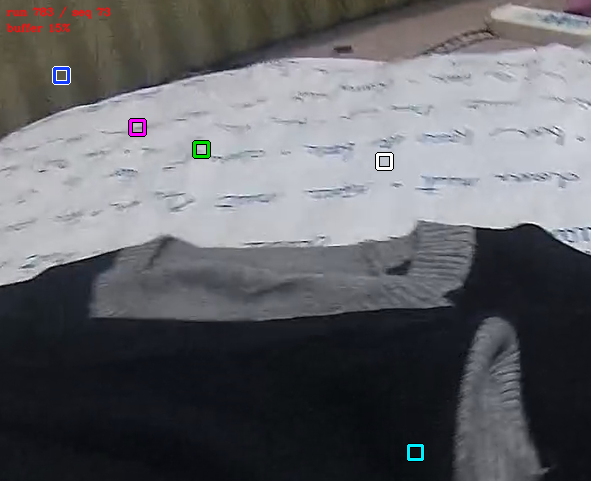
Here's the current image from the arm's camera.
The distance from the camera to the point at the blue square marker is 92.8 cm.
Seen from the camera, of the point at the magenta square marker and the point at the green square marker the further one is the point at the magenta square marker.
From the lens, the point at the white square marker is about 42.0 cm away.
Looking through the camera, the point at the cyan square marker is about 18.0 cm away.
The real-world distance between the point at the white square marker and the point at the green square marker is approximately 17.6 cm.
